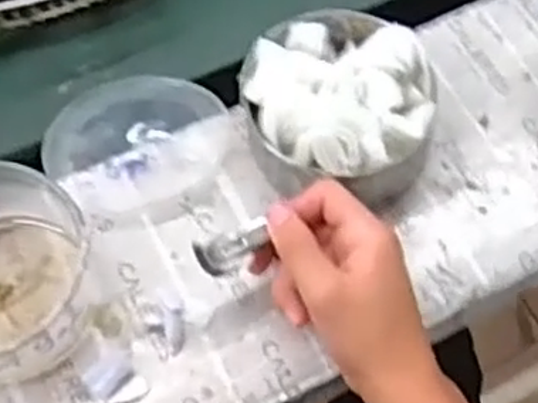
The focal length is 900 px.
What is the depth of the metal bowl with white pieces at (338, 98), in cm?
56.5
